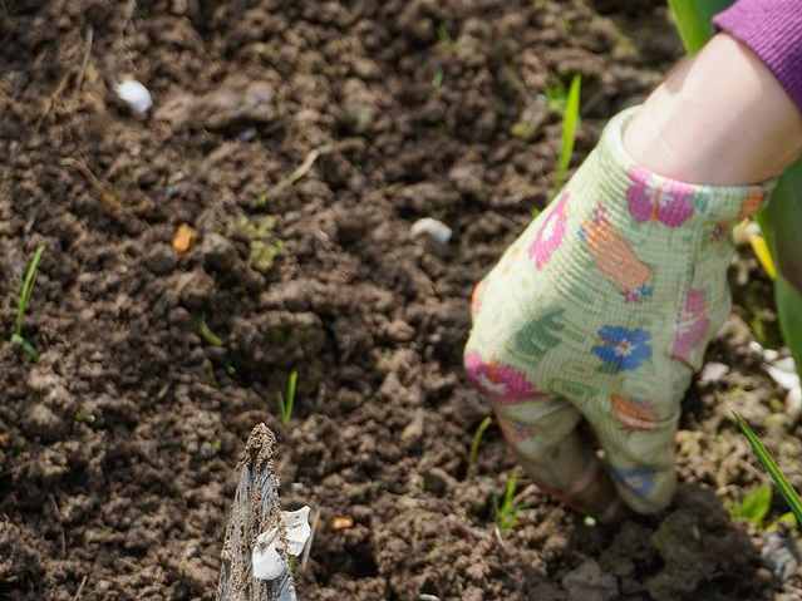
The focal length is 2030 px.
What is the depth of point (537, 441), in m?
0.920
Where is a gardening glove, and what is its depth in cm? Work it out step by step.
Position in the image: (604, 324)
Opposite edges: (559, 497), (634, 109)
Apparent size = √((634 - 559)² + (497 - 109)²) = 395 px
Physical size ≈ 17.1 cm
Distance from the camera = focal length × physical size / apparent size = 2030 × 17.1 / 395 = 87.9 cm
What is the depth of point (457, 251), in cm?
105.7
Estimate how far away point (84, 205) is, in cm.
99.1
